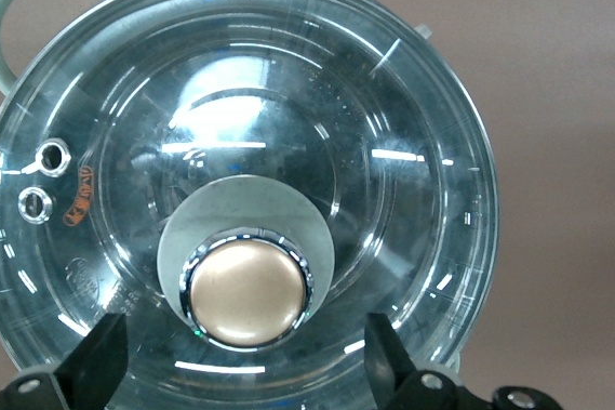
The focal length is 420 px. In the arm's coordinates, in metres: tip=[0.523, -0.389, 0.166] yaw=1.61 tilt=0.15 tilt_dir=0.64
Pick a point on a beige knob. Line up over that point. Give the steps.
Beige knob: pixel (249, 285)
Going straight down, the gripper lands at: (246, 323)
Error right in the image: about 0.001 m
Error up in the image: about 0.028 m
Image right, in the arm's axes = (cos(yaw), sin(yaw)) = (cos(1.61), sin(1.61)) = (-0.039, 0.999)
Image up, in the arm's axes = (-sin(yaw), cos(yaw)) = (-0.999, -0.039)
Move = error right * image right + error up * image up = 0.001 * (-0.039, 0.999) + 0.028 * (-0.999, -0.039) = (-0.028, 0.000) m
Goal = tip + move = (0.523, -0.389) + (-0.028, 0.000) = (0.495, -0.389) m
Distance to move = sqrt((-0.028)^2 + 0.000^2) = 0.028 m
Lined up before the move (within 0.02 m)? 0.028 >= 0.02, so no
